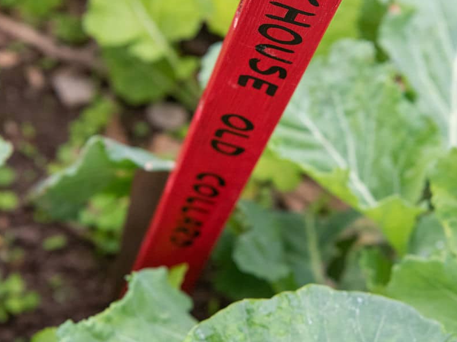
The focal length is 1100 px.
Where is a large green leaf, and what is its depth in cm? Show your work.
Pixel: (359, 136)
Endpoints: (317, 59), (410, 232)
Size in pixels = √((410 − 317)² + (232 − 59)²) = 196 px
Actual size ≈ 10.4 cm
Depth = focal length × actual size ÷ size in pixels = 1100 × 10.4 ÷ 196 = 58.4 cm
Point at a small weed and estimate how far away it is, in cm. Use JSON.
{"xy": [7, 295], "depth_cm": 62.8}
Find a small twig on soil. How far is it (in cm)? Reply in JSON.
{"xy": [43, 42], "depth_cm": 74.5}
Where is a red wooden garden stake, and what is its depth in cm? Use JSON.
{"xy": [275, 35], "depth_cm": 43.4}
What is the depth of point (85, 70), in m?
0.743
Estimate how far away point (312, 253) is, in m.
0.630
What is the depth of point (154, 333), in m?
0.508
